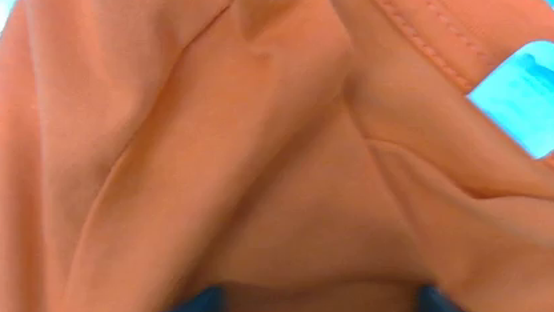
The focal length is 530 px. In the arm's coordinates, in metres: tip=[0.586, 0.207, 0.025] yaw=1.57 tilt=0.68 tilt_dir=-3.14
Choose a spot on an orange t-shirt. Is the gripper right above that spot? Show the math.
Orange t-shirt: pixel (221, 92)
Going straight down, the gripper lands at: (317, 296)
Gap right in the image ≈ -0.022 m
Gap up in the image ≈ 0.055 m
Image right, in the arm's axes = (cos(yaw), sin(yaw)) = (cos(1.57), sin(1.57)) = (0.001, 1.000)
Image up, in the arm's axes = (-sin(yaw), cos(yaw)) = (-1.000, 0.001)
Move = gap right × image right + gap up × image up = -0.022 × (0.001, 1.000) + 0.055 × (-1.000, 0.001) = (-0.055, -0.022) m
New position = tip + move = (0.586, 0.207) + (-0.055, -0.022) = (0.531, 0.185) m
Distance to move = √((-0.055)² + (-0.022)²) = 0.059 m
Lined up (within 0.02 m)? 0.059 ≥ 0.02, so no
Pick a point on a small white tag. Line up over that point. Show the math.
Small white tag: pixel (546, 92)
Going straight down, the gripper lands at: (317, 296)
Gap right in the image ≈ 0.059 m
Gap up in the image ≈ 0.056 m
Image right, in the arm's axes = (cos(yaw), sin(yaw)) = (cos(1.57), sin(1.57)) = (0.001, 1.000)
Image up, in the arm's axes = (-sin(yaw), cos(yaw)) = (-1.000, 0.001)
Move = gap right × image right + gap up × image up = 0.059 × (0.001, 1.000) + 0.056 × (-1.000, 0.001) = (-0.056, 0.059) m
New position = tip + move = (0.586, 0.207) + (-0.056, 0.059) = (0.530, 0.266) m
Distance to move = √((-0.056)² + 0.059²) = 0.081 m
Lined up before the move (within 0.02 m)? 0.081 ≥ 0.02, so no
